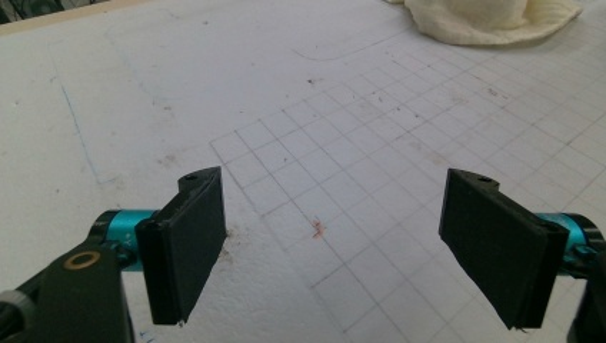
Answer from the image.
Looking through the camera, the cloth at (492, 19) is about 29.3 cm away.
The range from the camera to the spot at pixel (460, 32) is 29.5 cm.
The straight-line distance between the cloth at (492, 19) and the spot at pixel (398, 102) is 14.9 cm.
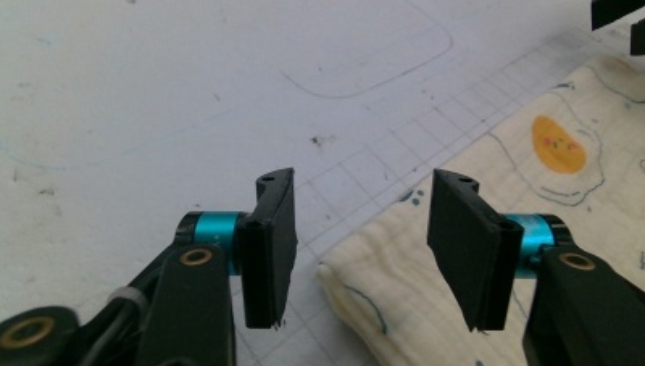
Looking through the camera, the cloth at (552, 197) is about 18.0 cm away.
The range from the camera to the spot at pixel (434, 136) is 19.6 cm.
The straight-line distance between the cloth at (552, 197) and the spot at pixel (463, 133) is 5.7 cm.
